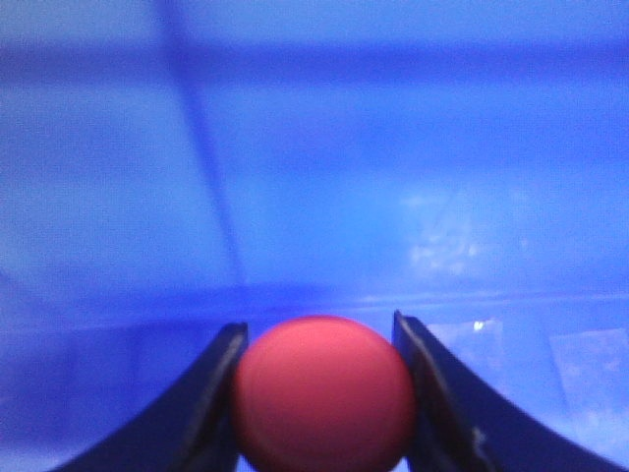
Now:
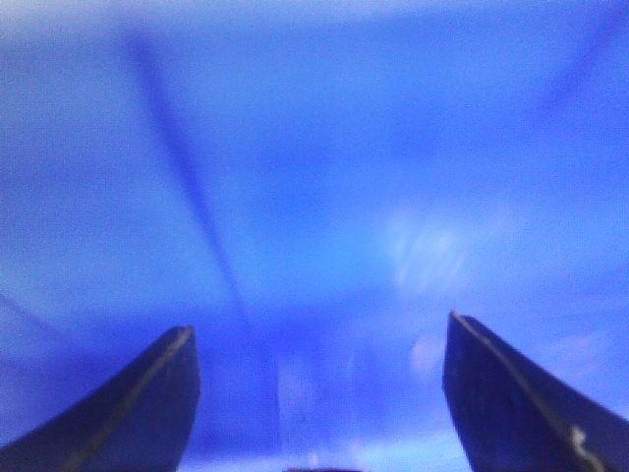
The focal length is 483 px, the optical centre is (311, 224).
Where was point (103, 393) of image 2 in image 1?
on the gripper
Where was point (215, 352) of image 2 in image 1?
[197, 307]
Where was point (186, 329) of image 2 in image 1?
on the gripper
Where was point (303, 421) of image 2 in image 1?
hidden
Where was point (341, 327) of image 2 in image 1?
[355, 287]
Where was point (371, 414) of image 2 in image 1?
hidden
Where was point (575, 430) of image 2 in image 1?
on the gripper
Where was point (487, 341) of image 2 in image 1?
on the gripper
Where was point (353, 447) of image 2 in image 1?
hidden
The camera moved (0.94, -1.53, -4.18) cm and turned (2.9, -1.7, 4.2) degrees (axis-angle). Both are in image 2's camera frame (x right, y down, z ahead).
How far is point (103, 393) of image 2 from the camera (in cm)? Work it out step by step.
Same point in image 1: it moves with the camera, so can't triangulate
Depth by eye ≈ 8.3 cm
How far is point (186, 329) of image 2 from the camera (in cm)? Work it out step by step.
Same point in image 1: it moves with the camera, so can't triangulate
Depth by eye ≈ 10.8 cm
